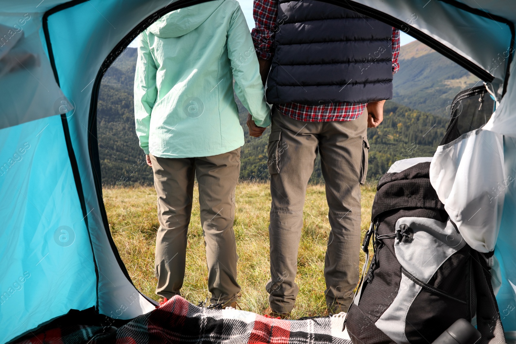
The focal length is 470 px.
Q: What is the real-world size of the cargo pants pocket @ (x=364, y=160) at its longest (m)? Just the number.
A: 0.2
Q: Width of the woman's khaki pants please. (in m) Just the number.
A: 0.3
Q: How distant is the cargo pants pocket @ (x=364, y=160) from the woman's khaki pants @ (x=211, y=221) (m)? Just the number.
A: 0.8
Q: What is the distance between the camera and the woman's khaki pants (m)? Just the number.
A: 2.2
